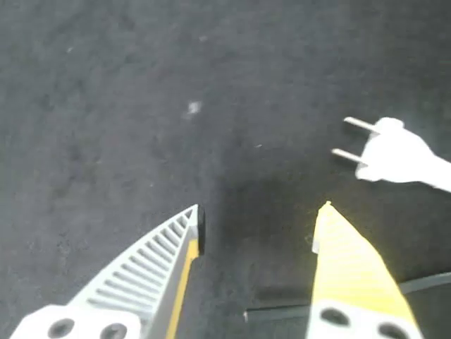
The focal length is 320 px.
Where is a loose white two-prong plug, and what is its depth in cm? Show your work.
Location: (392, 152)
Edge pixels: (389, 181), (398, 119)
Size in the image = √((398 - 389)² + (181 - 119)²) = 63 px
True size ≈ 2.3 cm
Depth = focal length × true size / size in the image = 320 × 2.3 / 63 = 11.7 cm
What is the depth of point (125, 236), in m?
0.14
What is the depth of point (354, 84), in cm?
12.8
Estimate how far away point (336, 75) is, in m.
0.13
